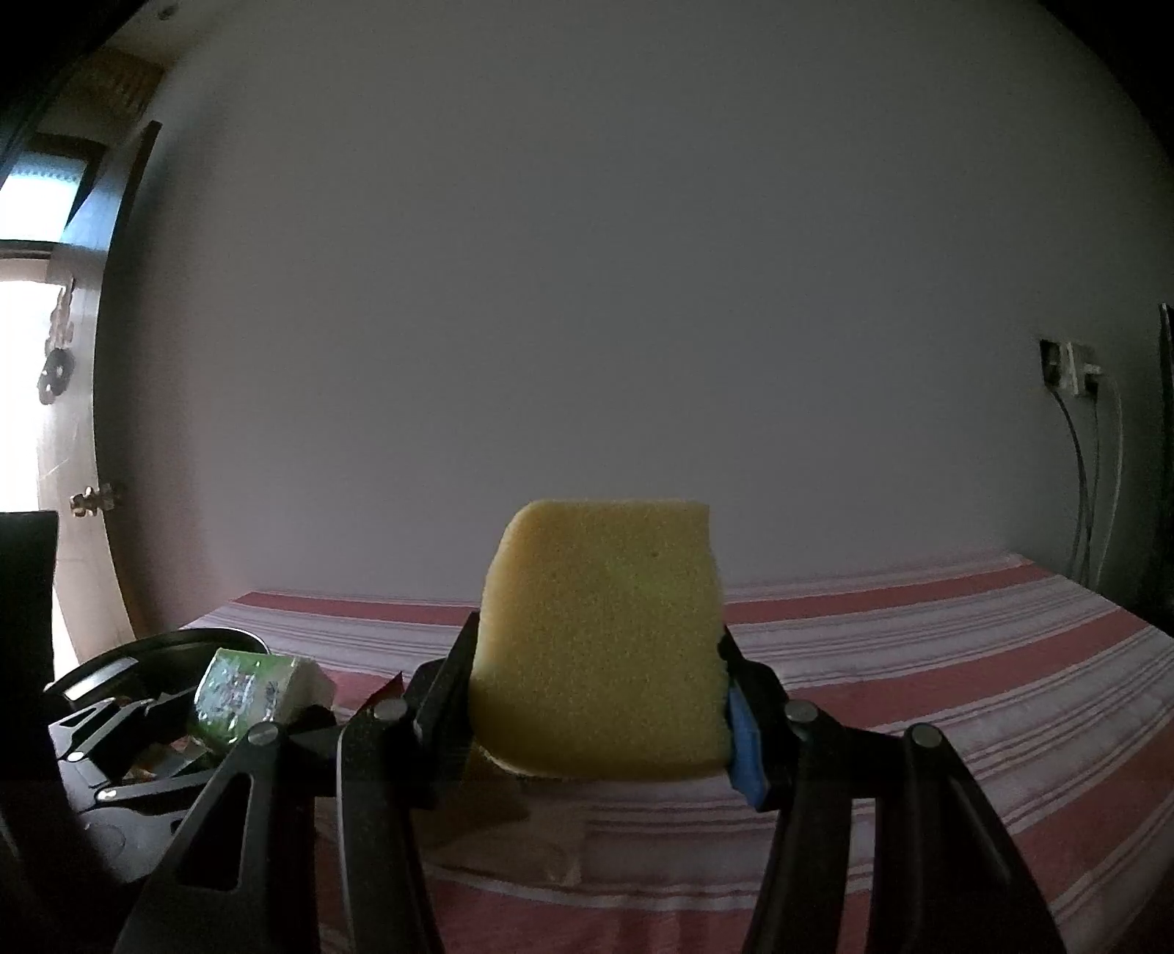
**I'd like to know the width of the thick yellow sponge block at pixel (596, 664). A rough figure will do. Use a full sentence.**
The thick yellow sponge block at pixel (596, 664) is roughly 5 centimeters across.

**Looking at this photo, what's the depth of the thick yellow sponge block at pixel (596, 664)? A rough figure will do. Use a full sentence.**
Relative to the camera, the thick yellow sponge block at pixel (596, 664) sits at a depth of 9 centimeters.

